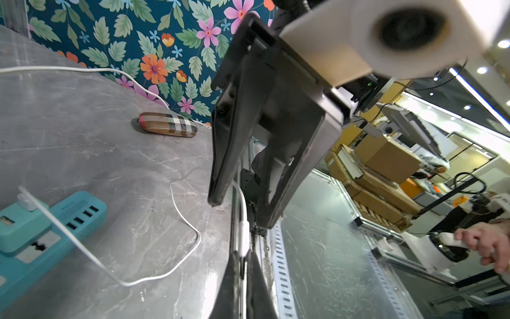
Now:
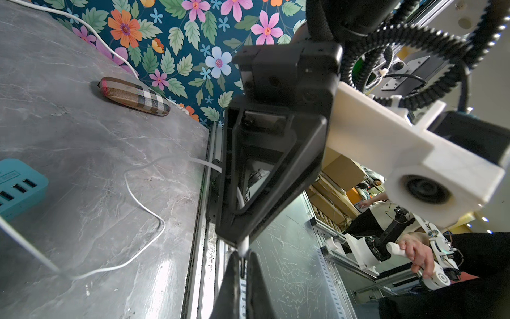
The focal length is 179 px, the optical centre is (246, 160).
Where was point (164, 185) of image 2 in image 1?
[199, 199]
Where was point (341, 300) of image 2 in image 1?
[406, 310]
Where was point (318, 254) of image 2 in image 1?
[369, 257]
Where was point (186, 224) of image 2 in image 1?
[221, 234]
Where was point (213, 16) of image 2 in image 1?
[225, 37]
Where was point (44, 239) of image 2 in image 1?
[107, 254]
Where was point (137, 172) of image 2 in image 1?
[174, 190]
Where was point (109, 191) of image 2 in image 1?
[153, 209]
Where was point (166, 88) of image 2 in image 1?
[193, 111]
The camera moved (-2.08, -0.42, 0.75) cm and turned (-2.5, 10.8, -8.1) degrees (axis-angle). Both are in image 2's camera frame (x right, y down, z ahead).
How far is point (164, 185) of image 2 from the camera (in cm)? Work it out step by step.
In image 1: (199, 199)
Lens distortion: small
With the camera's turn undone = (199, 199) rotated by (2.5, -10.8, 8.1) degrees = (156, 184)
Parallax in x = 156 - 164 = -8 px, too small to triangulate
Depth: about 37.8 cm
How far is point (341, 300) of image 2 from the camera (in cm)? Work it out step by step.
In image 1: (406, 310)
Lens distortion: small, but non-square pixels can throw off triangulation
Depth: about 58.4 cm
